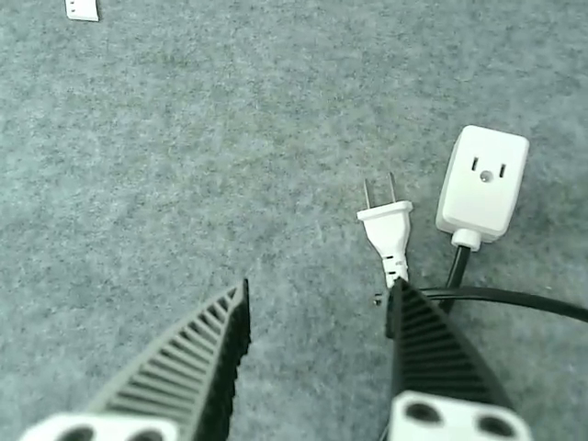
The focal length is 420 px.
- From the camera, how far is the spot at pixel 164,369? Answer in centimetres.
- Somewhere near 8.7 cm.
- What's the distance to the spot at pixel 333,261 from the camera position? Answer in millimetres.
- The camera is 181 mm from the spot at pixel 333,261.
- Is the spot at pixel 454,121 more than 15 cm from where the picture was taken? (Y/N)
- Y
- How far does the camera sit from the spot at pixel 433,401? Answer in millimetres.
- I'd say 77 mm.
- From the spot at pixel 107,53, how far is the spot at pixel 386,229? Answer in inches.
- Looks like 7.0 in.
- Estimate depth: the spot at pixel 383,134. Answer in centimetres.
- Roughly 20.6 cm.
